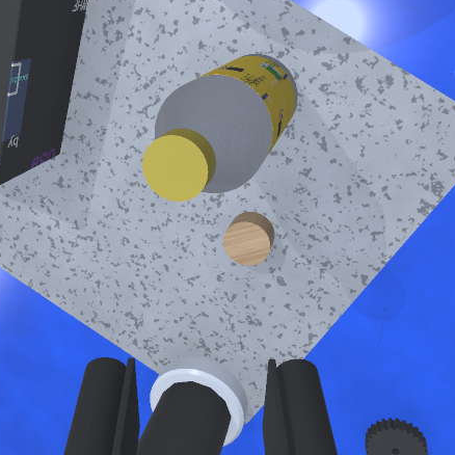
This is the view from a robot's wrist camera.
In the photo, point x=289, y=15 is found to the right of the gripper.
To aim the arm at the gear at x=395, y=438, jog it 161 millimeters to the right and 309 millimeters down.
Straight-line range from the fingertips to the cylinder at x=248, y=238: 309 millimeters.
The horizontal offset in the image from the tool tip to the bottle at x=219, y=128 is 8 millimeters to the right.
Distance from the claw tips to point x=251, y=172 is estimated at 183 millimeters.
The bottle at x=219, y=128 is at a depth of 250 millimeters.
